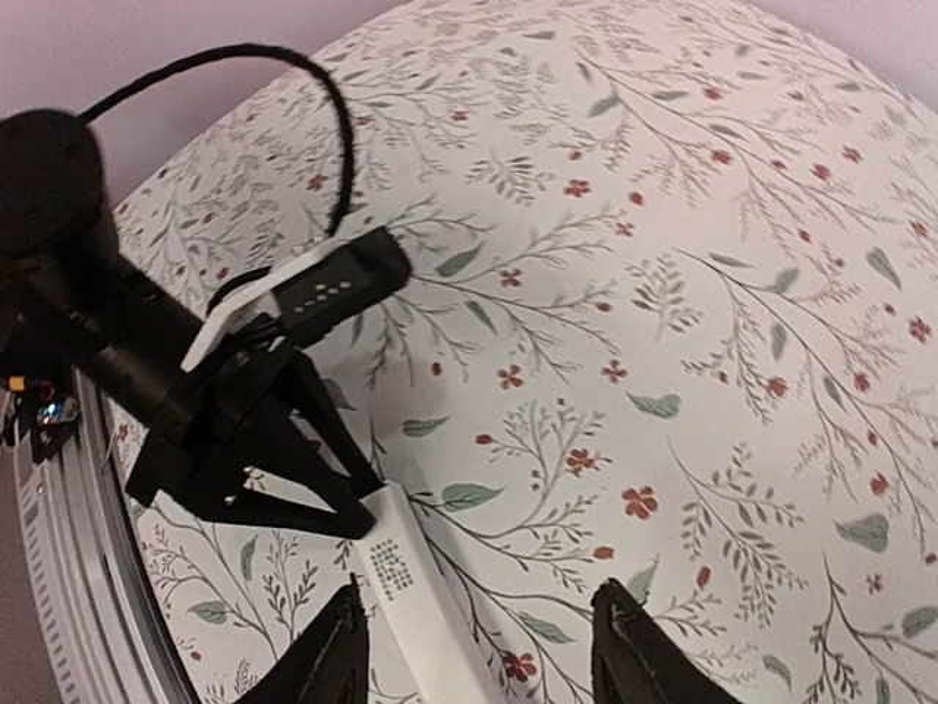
In the pointing direction, the distance still to close between the jaws and the thin white floral cloth @ [650, 370] is 15.5 centimetres.
Taken left-right from the claw, the thin white floral cloth @ [650, 370] is located 9.1 centimetres to the right.
